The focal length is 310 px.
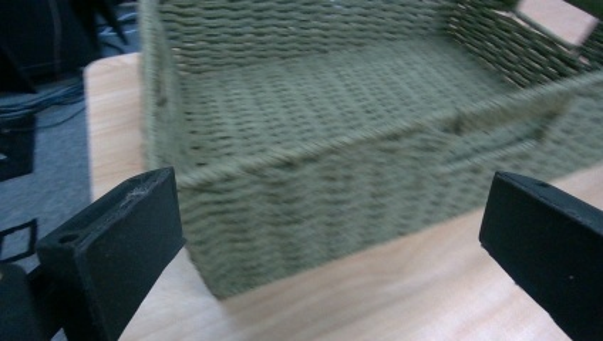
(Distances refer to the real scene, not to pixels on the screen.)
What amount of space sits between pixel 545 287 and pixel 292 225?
120mm

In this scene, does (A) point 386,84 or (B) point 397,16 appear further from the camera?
(B) point 397,16

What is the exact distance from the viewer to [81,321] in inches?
2.21

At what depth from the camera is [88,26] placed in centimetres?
128.6

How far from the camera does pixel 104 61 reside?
0.386 metres

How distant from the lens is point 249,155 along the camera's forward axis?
29.0 centimetres

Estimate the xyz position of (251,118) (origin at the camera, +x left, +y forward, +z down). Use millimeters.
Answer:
(53, 322, -55)

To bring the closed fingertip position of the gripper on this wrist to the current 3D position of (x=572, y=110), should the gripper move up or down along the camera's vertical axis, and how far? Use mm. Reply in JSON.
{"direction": "up", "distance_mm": 47}

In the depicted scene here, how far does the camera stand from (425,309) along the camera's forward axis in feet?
0.681

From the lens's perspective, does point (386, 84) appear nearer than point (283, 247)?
No

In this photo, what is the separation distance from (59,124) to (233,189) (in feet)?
4.522

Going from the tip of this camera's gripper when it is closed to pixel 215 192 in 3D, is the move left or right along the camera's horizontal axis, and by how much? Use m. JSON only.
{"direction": "left", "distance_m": 0.046}

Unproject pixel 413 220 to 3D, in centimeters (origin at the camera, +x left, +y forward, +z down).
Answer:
(-8.2, 22.6, 3.7)

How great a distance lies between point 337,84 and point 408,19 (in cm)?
15.4

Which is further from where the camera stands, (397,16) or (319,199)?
(397,16)

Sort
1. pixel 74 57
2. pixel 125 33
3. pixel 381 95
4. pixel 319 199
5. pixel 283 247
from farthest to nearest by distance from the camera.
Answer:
pixel 125 33 → pixel 74 57 → pixel 381 95 → pixel 283 247 → pixel 319 199

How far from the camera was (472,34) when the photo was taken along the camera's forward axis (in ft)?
1.315

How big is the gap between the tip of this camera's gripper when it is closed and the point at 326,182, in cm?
4.1

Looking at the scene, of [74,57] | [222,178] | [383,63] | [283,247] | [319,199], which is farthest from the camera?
[74,57]

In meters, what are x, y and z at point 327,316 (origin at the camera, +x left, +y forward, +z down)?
(-0.017, 0.204, 0.096)

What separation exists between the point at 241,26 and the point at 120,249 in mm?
331

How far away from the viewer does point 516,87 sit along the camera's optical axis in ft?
1.186

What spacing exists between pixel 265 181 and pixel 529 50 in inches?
14.18

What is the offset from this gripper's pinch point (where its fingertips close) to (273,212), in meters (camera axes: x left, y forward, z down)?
(0.024, 0.044, 0.014)

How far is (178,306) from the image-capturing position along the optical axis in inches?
8.08

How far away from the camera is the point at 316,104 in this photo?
33.7cm

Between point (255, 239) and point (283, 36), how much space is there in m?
0.278
